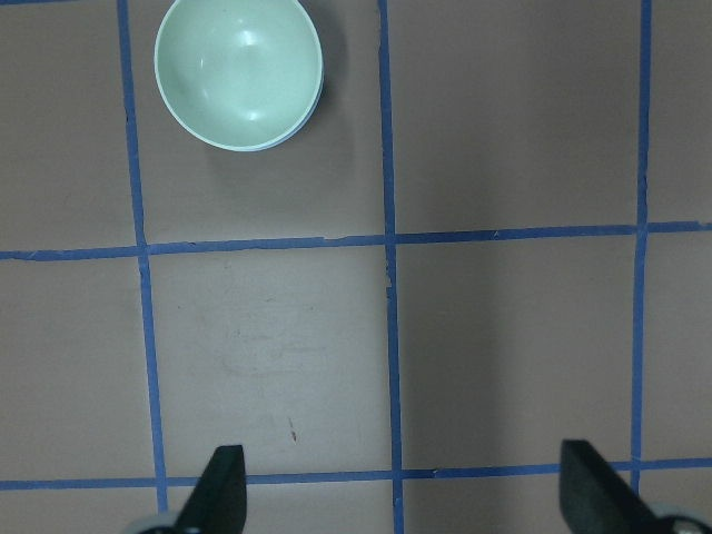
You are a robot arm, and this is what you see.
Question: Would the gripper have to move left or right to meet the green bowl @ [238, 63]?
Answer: left

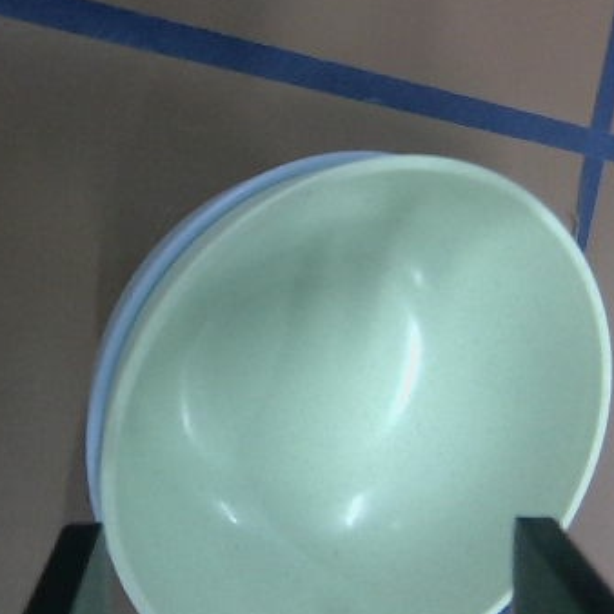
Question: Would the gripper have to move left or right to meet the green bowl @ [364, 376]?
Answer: right

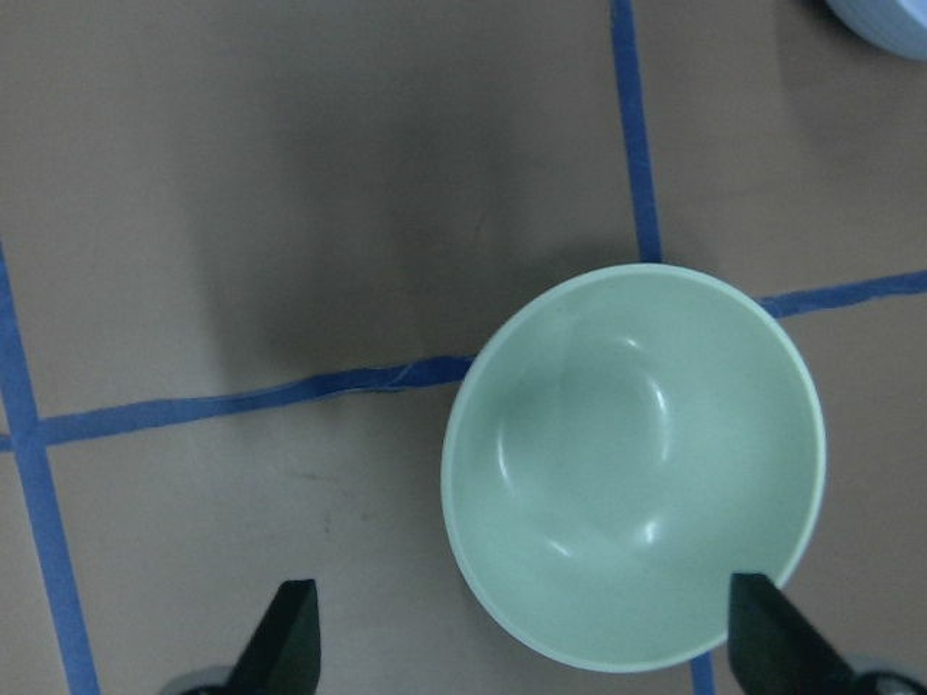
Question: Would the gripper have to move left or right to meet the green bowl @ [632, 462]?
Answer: right

